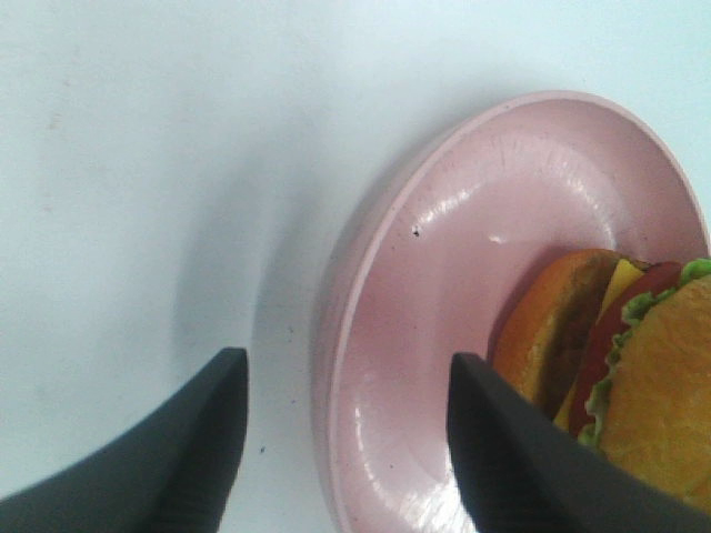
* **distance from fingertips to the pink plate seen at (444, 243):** 8.9 cm
